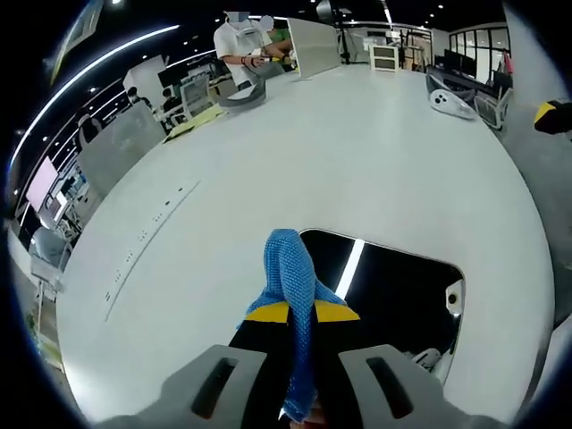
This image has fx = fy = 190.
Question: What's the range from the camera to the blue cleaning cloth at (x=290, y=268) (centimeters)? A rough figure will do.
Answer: roughly 11 cm

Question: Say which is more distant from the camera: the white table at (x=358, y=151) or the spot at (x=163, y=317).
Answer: the white table at (x=358, y=151)

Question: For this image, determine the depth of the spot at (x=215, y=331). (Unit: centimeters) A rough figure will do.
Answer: roughly 13 cm

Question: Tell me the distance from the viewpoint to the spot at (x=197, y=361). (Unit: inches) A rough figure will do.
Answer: roughly 2 in

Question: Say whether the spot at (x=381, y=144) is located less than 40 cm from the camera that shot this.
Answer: yes

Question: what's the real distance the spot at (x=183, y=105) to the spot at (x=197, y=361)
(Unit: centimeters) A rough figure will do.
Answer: roughly 249 cm

